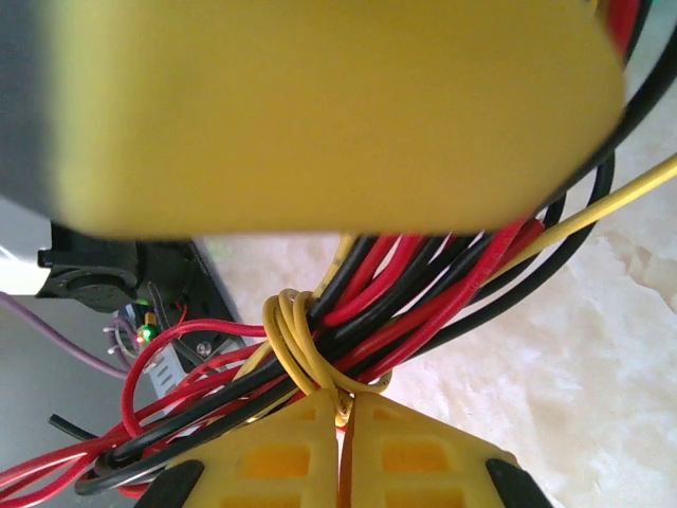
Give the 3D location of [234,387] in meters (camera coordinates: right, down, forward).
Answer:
(-0.027, 0.033, 0.106)

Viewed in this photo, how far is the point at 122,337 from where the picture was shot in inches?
18.13

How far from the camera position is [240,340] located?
400 mm

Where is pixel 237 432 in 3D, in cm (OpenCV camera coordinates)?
(-1.8, 3.0, 7.3)

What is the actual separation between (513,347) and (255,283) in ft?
0.770

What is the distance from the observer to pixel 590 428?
261 mm

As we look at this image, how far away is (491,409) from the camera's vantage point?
0.948 ft

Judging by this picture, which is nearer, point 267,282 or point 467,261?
point 467,261

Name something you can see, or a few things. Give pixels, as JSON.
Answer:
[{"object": "cables", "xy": [423, 286]}]

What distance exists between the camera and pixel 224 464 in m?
0.063

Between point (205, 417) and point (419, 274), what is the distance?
6.7 centimetres

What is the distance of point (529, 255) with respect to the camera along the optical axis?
0.092 metres

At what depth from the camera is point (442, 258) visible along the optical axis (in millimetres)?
89

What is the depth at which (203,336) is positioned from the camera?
0.400m

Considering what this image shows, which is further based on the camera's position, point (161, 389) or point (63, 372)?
point (63, 372)

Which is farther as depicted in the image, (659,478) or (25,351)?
(25,351)

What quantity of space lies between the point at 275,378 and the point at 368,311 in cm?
3.1

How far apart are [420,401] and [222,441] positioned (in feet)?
0.872
